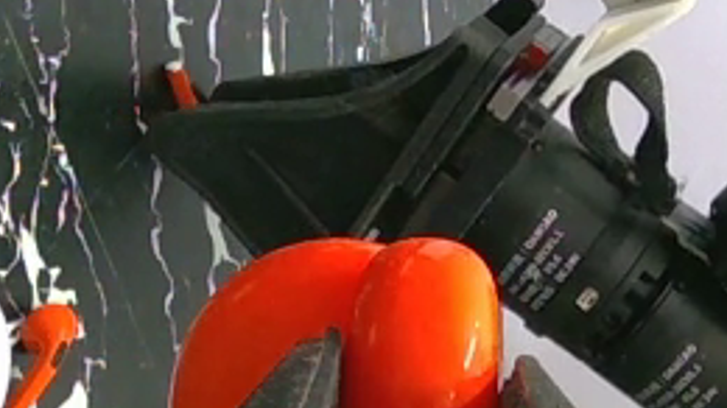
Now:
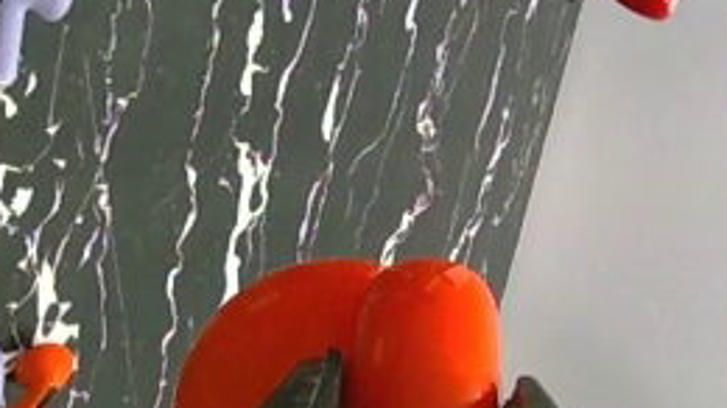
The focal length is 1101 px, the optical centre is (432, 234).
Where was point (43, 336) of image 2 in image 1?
[41, 302]
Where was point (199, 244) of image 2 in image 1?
[174, 201]
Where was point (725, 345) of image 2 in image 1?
hidden
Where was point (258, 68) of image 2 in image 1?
[182, 20]
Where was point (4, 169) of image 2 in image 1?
out of view
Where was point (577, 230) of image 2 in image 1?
hidden
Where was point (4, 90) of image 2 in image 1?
out of view
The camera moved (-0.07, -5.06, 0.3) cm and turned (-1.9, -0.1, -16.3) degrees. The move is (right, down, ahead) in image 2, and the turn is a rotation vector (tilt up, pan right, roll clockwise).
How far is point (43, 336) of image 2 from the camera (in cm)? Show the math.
Same point in image 1: (41, 302)
Lens distortion: small
With the camera's turn undone = (41, 302) rotated by (1.9, 0.1, 16.3) degrees = (45, 154)
Shift in y = 154 - 336 = -182 px
Pixels from centre = 154 - 234 = -80 px
Depth = (focal length × move down - pixels from centre × move ahead) / shift = (1101 × (-5.06) - (-80) × 0.3) / (-182) = (-5571.06 - (-24)) / (-182) = -5547.06 / (-182) = 30.5 cm
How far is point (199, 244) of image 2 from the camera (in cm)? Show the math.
Same point in image 1: (174, 201)
Lens distortion: small
With the camera's turn undone = (174, 201) rotated by (1.9, 0.1, 16.3) degrees = (200, 94)
Shift in y = 94 - 244 = -150 px
Pixels from centre = 94 - 234 = -140 px
Depth = (focal length × move down - pixels from centre × move ahead) / shift = (1101 × (-5.06) - (-140) × 0.3) / (-150) = (-5571.06 - (-42)) / (-150) = -5529.06 / (-150) = 36.9 cm
